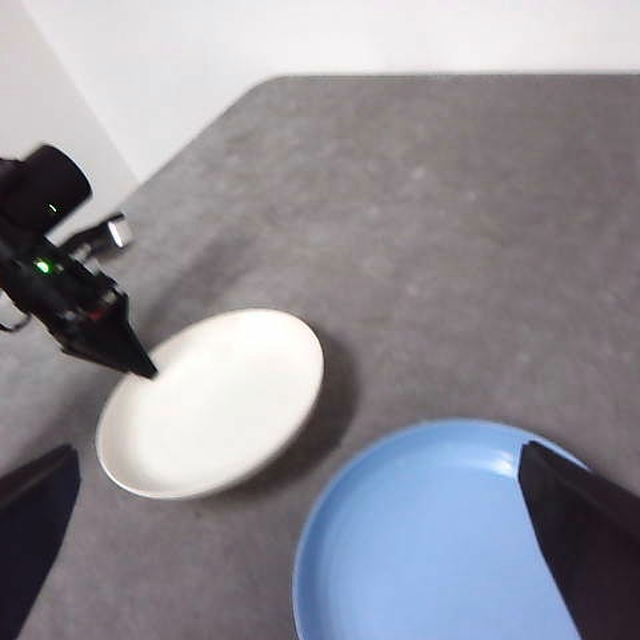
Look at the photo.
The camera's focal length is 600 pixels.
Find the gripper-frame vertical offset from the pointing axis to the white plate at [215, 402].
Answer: 186 millimeters down
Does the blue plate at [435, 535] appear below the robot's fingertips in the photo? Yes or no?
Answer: yes
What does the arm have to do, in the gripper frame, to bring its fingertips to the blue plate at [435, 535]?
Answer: 87 millimeters right; 198 millimeters down; 205 millimeters forward
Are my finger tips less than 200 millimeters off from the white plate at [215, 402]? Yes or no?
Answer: no
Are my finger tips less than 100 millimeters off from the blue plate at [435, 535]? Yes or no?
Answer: no
